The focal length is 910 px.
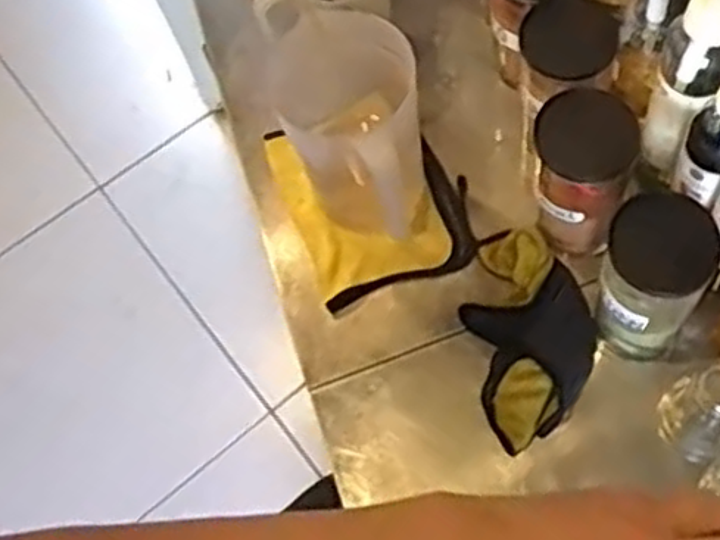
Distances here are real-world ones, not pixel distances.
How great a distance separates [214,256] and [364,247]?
105.5 centimetres

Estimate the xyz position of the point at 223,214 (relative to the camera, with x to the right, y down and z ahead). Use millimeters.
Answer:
(-269, -122, 1929)

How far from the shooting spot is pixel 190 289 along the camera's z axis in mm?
1959

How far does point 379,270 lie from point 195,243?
1059 millimetres

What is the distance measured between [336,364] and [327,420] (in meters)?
0.052

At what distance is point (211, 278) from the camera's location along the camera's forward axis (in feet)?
6.400

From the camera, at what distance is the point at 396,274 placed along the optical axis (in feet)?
3.049

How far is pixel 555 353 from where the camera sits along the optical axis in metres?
0.864

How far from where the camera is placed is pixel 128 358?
1.849 metres

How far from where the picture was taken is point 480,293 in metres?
0.909

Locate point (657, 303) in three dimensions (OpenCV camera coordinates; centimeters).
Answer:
(25.6, 2.9, 76.3)

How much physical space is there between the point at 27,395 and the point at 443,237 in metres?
1.168

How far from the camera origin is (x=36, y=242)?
1841 millimetres

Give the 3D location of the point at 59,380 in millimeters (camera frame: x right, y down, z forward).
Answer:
(-543, 193, 1848)

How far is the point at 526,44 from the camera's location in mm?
846

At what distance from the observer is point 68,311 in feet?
6.050
